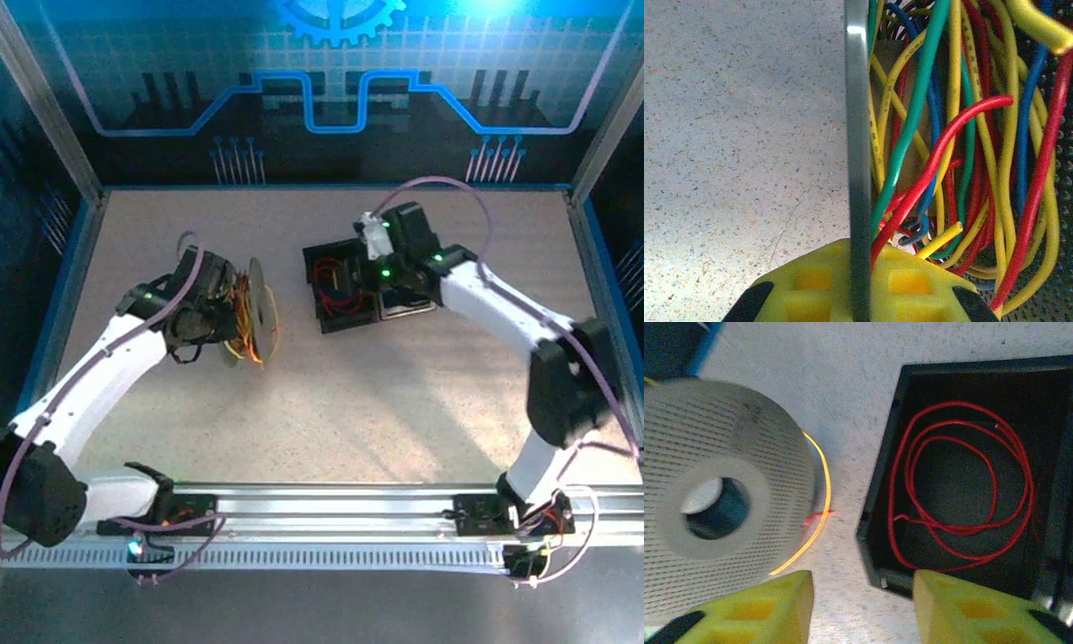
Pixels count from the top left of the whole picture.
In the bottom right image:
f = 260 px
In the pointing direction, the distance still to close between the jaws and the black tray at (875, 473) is 112mm.
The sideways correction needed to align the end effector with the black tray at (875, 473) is 10mm right.
